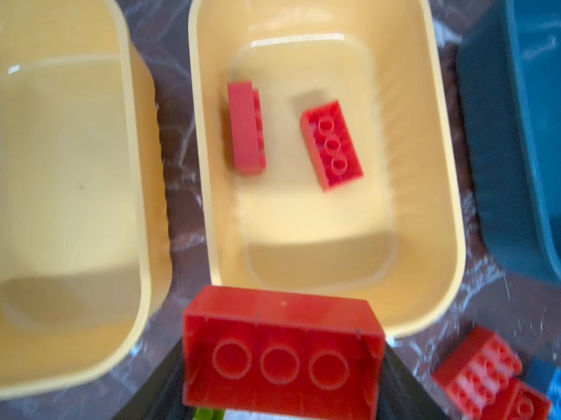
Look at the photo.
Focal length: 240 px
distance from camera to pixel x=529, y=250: 6.7 inches
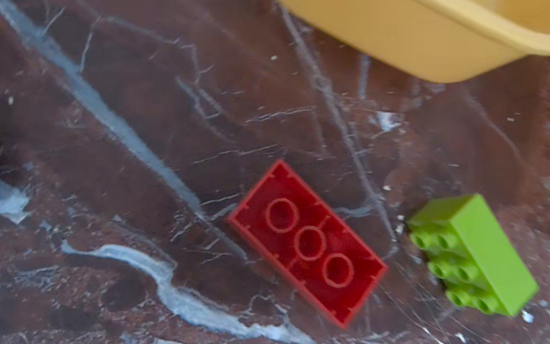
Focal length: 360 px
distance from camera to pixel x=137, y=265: 6.0 inches
